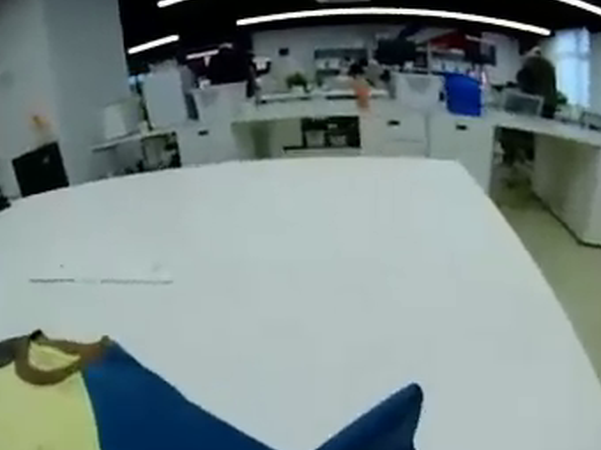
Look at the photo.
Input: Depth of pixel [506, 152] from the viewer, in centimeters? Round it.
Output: 374cm.
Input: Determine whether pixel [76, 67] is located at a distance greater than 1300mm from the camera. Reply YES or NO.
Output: YES.
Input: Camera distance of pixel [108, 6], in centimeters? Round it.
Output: 280cm.
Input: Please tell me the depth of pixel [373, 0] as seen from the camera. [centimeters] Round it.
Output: 463cm.
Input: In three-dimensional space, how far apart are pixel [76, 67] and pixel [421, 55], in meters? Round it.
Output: 4.19m.
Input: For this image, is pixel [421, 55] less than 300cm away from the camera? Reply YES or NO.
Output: NO.
